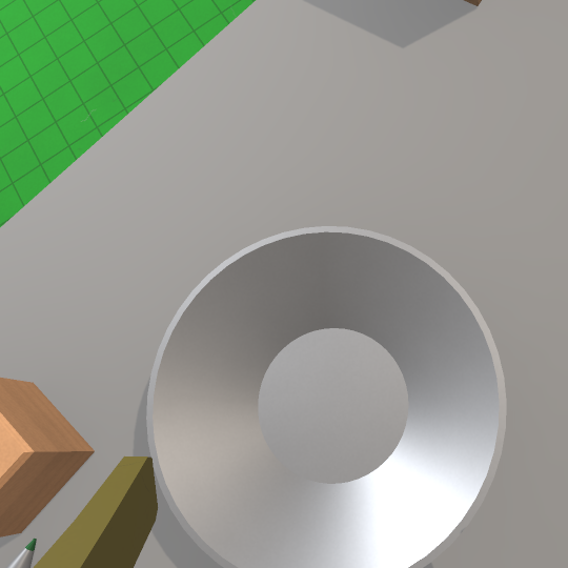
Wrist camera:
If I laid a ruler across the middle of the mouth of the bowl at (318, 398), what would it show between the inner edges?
8.4 centimetres

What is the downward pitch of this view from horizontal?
69°

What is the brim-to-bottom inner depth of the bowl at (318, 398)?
1.8 centimetres

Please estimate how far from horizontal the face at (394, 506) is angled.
39°

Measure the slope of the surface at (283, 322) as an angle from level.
39°

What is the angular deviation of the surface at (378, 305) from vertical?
51°

